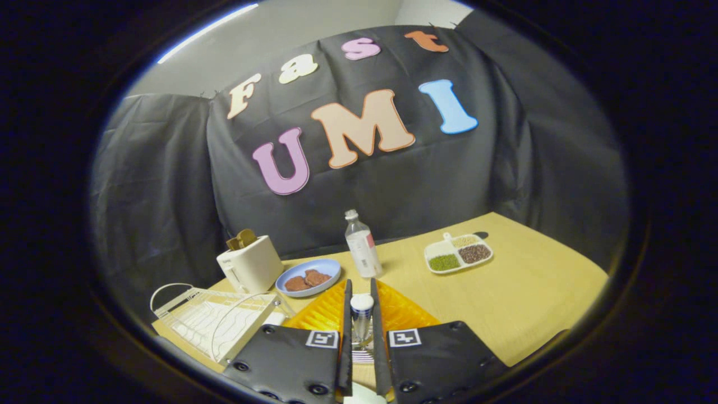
1. What is the true 3D distance from the spot at pixel <434, 147> to the spot at pixel <500, 280> (m)?
Approximately 0.606 m
2. What is the true 3D distance from the spot at pixel <429, 249> to the spot at pixel <399, 154> (m)?
Approximately 0.462 m
3. What is the true 3D distance from the spot at pixel <379, 223> to the spot at pixel <358, 139> (m)?
Approximately 0.427 m
4. In this picture, how far from the camera is the spot at pixel <314, 120> (m)?
Approximately 0.752 m
5. Which of the two, the spot at pixel <379, 223> or the spot at pixel <429, 249>, is further from the camera?
The spot at pixel <379, 223>
6. Am I right that the spot at pixel <500, 280> is closer to the camera than the spot at pixel <434, 147>, or not? Return a boolean.
True
7. How far into the scene is the spot at pixel <399, 154>, counting from the camera (m)?
Approximately 0.719 m
8. What is the depth value of the spot at pixel <358, 139> (m)?
Approximately 0.737 m
